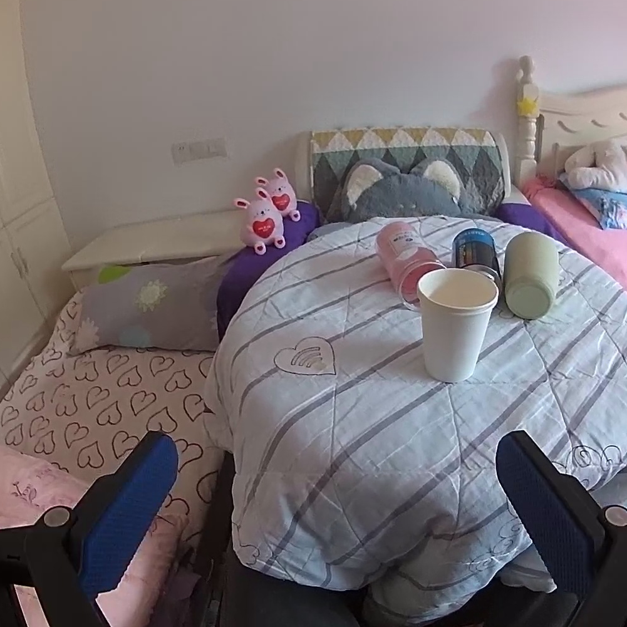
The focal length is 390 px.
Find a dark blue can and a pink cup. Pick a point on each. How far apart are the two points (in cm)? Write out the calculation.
Dark blue can: pixel (476, 253), depth ≈ 44.7 cm
Pink cup: pixel (406, 262), depth ≈ 45.4 cm
Difference across the image ≈ 8.9 cm
Depth difference = 45.4 - 44.7 = 0.7 cm
Distance = sqrt(difference across the image^2 + depth difference^2) = sqrt(8.9^2 + 0.7^2) = 8.9 cm
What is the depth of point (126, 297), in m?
1.154
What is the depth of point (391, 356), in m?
0.396
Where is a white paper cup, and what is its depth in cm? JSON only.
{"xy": [454, 325], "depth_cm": 31.5}
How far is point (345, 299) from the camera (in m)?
0.492
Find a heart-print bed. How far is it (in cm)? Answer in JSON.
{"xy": [105, 400], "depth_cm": 96.6}
